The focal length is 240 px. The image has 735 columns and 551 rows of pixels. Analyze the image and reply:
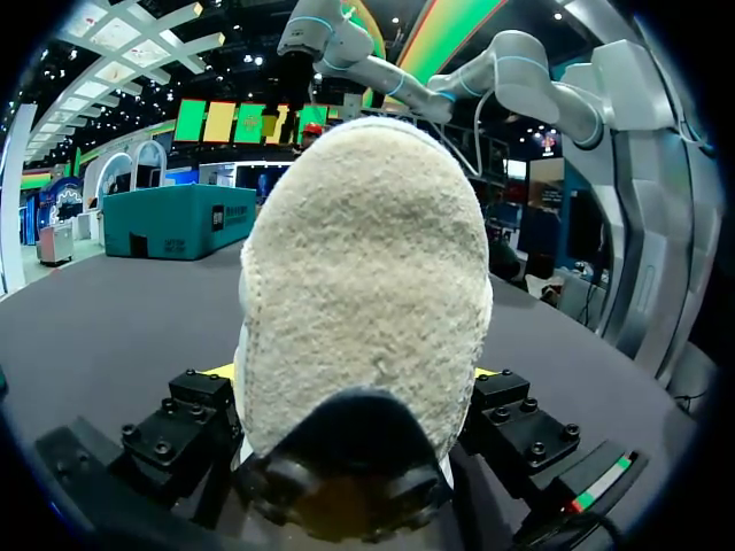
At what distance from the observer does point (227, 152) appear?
4.081 m

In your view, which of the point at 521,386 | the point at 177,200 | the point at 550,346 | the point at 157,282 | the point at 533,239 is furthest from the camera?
the point at 533,239

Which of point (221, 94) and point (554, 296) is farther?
point (221, 94)

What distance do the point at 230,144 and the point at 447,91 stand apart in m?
5.144

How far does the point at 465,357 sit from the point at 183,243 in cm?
46.6

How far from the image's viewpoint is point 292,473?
0.041 m

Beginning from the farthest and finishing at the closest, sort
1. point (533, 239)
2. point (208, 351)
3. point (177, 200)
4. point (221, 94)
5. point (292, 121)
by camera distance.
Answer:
point (221, 94) → point (533, 239) → point (292, 121) → point (177, 200) → point (208, 351)

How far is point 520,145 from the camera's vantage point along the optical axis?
3130mm

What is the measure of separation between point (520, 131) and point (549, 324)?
15.210 feet

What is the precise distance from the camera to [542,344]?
0.645 feet

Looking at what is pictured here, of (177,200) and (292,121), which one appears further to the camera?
(292,121)

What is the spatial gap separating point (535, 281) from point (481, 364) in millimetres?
2312

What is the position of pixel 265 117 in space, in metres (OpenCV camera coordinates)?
(-0.159, -0.264, 0.323)

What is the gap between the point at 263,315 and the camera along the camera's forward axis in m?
0.048

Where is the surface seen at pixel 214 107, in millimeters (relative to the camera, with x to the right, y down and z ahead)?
(-3279, -3762, 3731)

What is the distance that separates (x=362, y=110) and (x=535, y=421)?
2.596 meters

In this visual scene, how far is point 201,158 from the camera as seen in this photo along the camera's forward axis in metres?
3.987

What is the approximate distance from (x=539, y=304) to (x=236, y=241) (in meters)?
0.679

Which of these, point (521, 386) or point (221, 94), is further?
point (221, 94)

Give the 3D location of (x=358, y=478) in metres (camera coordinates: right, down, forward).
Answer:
(0.000, 0.045, 0.040)

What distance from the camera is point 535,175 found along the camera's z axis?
2934 millimetres

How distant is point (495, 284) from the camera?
16.92 inches

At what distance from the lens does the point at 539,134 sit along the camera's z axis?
8.828ft
